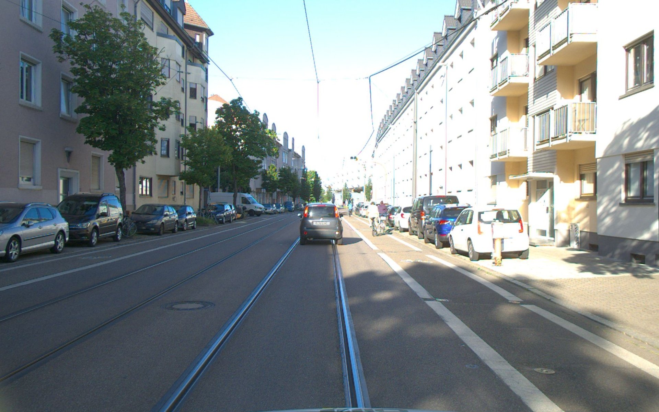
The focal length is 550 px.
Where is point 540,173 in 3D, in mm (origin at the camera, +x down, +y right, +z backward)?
(-959, 7193, -19386)

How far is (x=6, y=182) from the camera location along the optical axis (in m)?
20.7

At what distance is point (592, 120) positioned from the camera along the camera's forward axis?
16311 millimetres

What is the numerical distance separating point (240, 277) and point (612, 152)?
35.6ft

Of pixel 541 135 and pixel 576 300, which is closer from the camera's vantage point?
pixel 576 300

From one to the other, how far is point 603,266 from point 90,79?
20.5m

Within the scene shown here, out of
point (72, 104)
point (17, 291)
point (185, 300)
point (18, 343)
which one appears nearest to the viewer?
point (18, 343)

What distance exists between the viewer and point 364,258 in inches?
607

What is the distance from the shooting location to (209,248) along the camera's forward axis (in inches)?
731

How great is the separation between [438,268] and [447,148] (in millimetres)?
23822

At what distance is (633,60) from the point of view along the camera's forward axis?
15854 mm

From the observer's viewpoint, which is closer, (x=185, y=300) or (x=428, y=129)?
(x=185, y=300)

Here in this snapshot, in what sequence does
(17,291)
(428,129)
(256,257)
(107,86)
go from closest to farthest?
(17,291)
(256,257)
(107,86)
(428,129)

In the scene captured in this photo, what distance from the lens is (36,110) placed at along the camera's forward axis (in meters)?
22.8

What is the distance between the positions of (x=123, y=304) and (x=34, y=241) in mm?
8857

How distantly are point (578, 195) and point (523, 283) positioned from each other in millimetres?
9042

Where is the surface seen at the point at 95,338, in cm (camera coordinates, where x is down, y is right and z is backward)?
(147, -272, -631)

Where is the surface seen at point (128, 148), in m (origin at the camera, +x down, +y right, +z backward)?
(-2.27, -9.03, -24.20)

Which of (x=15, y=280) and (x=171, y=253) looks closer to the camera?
(x=15, y=280)

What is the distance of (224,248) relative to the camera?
18.6 meters

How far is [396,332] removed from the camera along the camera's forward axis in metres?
6.58

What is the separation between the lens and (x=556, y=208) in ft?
64.7

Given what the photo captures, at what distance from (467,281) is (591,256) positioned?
5.75 meters
